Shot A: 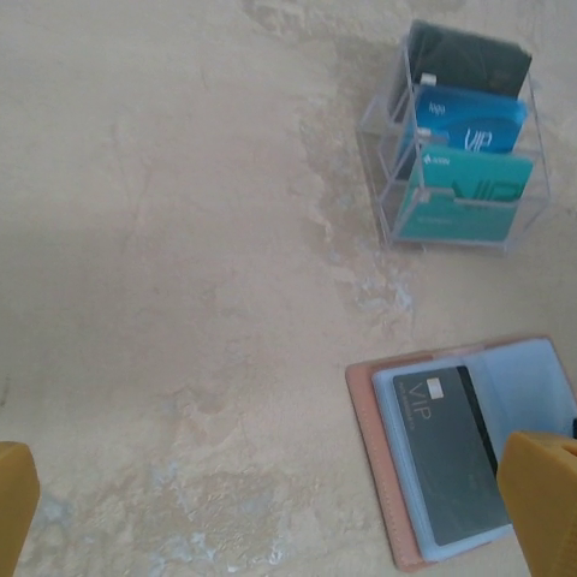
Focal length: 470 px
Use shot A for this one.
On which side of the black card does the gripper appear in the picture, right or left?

left

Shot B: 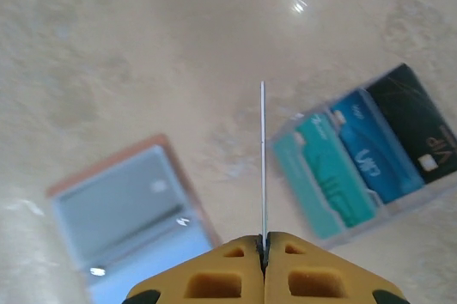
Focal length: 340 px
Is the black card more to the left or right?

right

